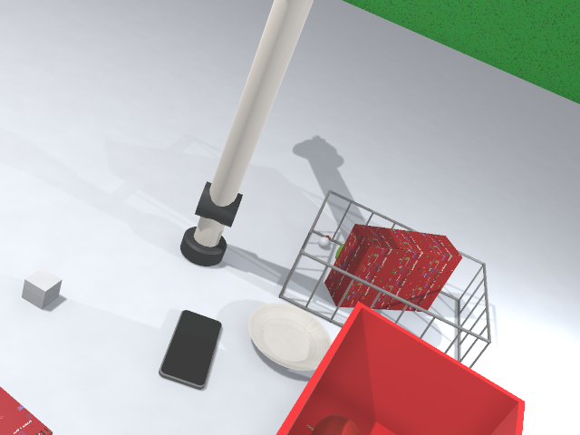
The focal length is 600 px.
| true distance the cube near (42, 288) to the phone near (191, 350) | 9in |
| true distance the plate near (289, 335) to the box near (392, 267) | 9in |
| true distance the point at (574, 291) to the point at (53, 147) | 51in |
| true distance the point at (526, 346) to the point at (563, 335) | 6in |
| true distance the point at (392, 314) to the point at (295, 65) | 52in |
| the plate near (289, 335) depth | 39in |
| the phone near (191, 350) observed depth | 35in |
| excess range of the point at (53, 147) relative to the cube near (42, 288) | 14in |
